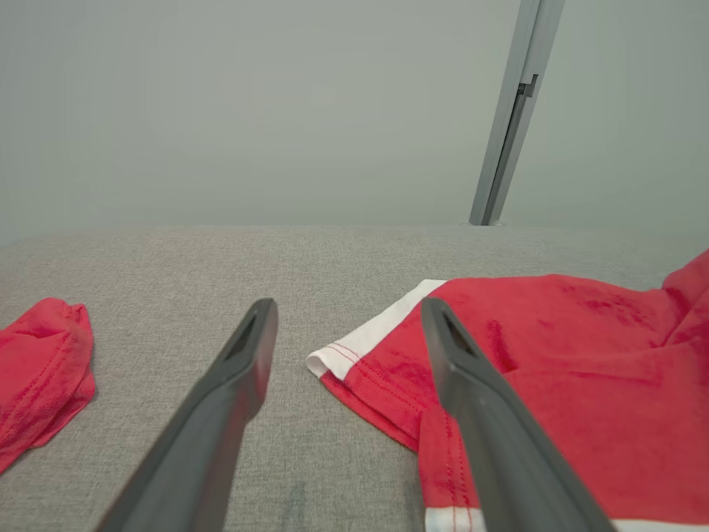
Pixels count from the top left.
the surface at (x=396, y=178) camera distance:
0.671 m.
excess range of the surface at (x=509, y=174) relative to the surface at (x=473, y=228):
0.279 m.
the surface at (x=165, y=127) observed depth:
0.600 m.
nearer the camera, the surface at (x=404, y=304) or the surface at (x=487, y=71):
The surface at (x=404, y=304).
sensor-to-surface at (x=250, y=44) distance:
0.551 m.
